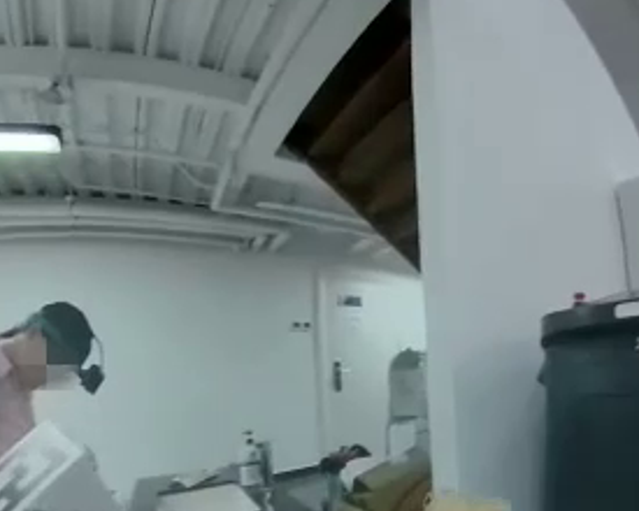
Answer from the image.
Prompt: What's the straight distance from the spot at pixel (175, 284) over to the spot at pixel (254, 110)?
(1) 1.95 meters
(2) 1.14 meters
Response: (1) 1.95 meters

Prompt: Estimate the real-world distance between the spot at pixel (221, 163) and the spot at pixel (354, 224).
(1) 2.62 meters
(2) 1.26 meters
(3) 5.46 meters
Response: (2) 1.26 meters

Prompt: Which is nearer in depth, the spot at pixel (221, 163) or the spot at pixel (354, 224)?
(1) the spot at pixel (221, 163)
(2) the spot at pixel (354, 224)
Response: (1) the spot at pixel (221, 163)

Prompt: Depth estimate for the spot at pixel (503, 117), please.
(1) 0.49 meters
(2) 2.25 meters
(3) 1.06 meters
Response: (3) 1.06 meters

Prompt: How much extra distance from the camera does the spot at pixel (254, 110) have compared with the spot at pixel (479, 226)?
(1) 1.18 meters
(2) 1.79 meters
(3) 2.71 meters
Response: (1) 1.18 meters

